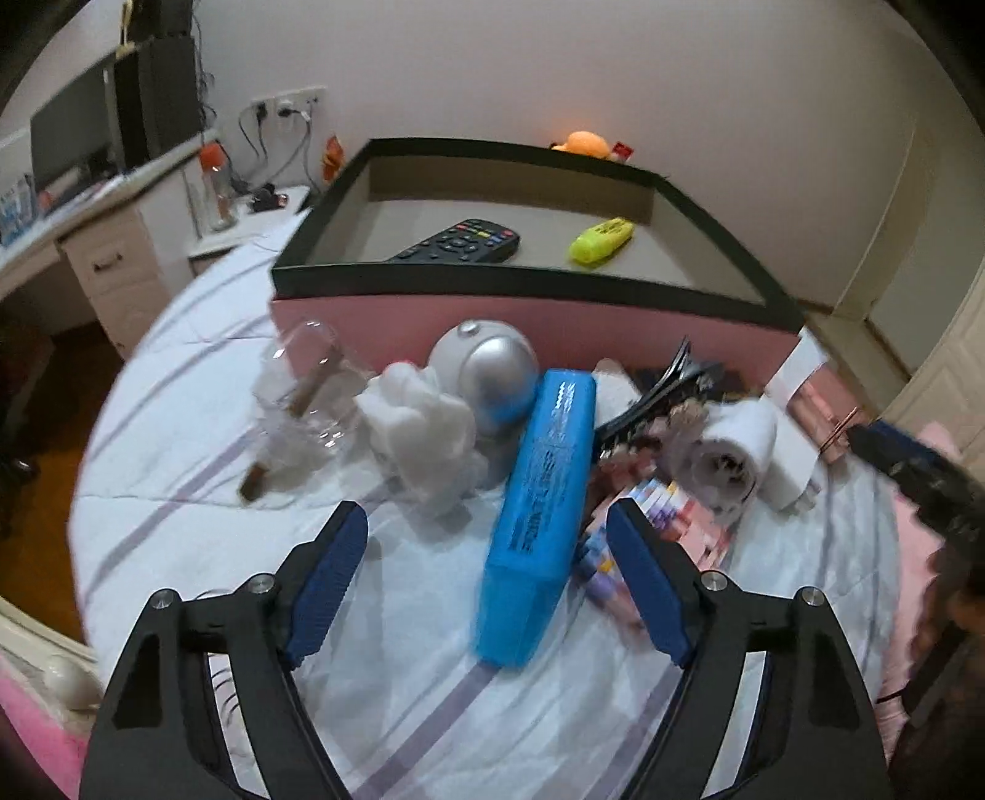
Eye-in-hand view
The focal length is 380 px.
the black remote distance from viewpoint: 221 mm
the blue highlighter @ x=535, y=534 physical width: 25 mm
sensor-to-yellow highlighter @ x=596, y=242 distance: 241 mm
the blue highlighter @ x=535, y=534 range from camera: 106 mm
